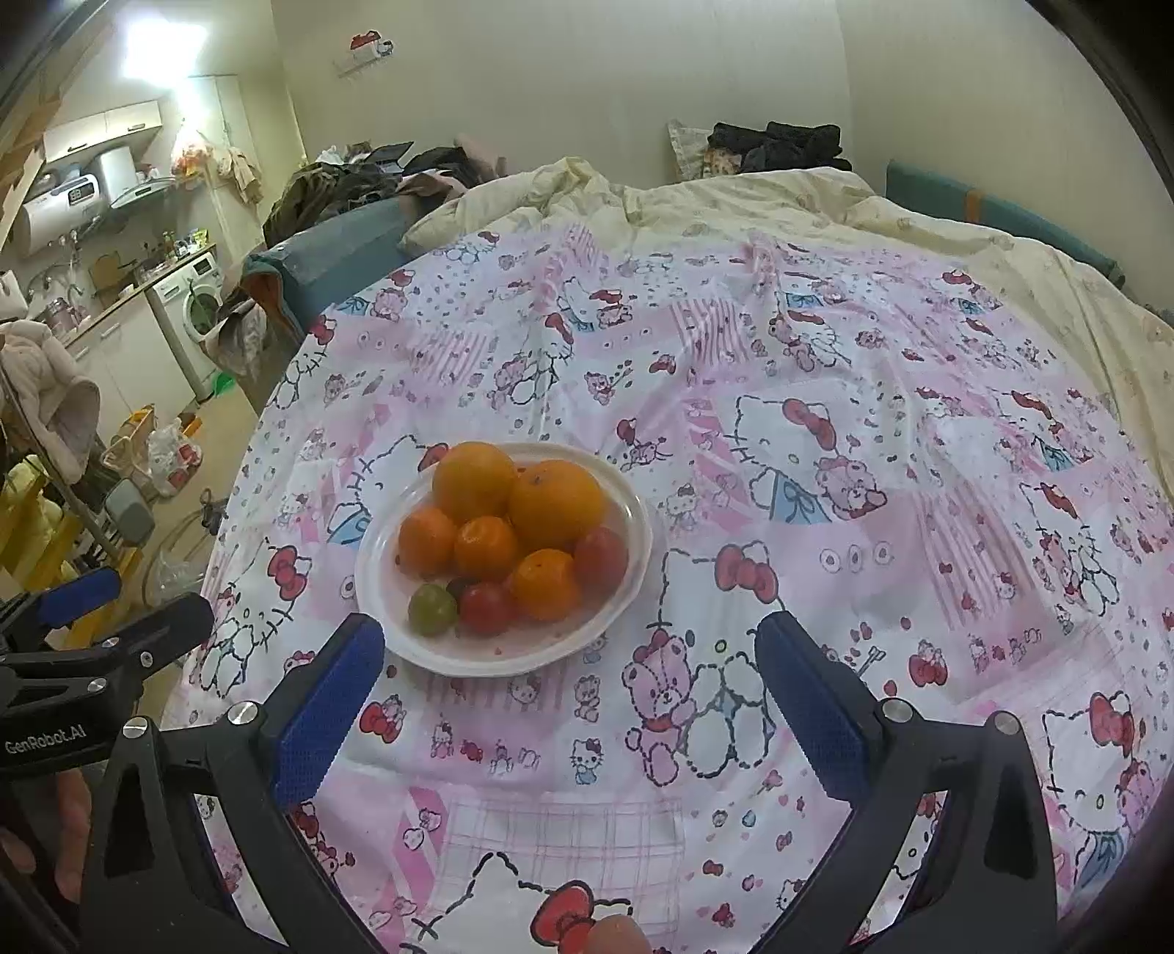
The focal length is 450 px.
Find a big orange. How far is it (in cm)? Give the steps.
Pixel: (556, 501)
Endpoints: (508, 503), (604, 505)
Span in the image = sqrt((604 - 508)^2 + (505 - 503)^2) = 96 px
True span ≈ 6.2 cm
Depth = focal length * true span / span in the image = 450 * 6.2 / 96 = 29.1 cm
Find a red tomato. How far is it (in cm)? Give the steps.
Pixel: (601, 555)
Endpoints: (590, 589), (610, 530)
Span in the image = sqrt((610 - 590)^2 + (589 - 530)^2) = 62 px
True span ≈ 3.6 cm
Depth = focal length * true span / span in the image = 450 * 3.6 / 62 = 26.1 cm
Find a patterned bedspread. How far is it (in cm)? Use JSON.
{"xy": [850, 439], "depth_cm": 31.5}
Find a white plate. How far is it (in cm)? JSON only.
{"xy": [385, 591], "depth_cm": 28.0}
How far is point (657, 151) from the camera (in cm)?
122.9
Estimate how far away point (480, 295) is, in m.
0.59
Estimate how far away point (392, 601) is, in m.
0.28
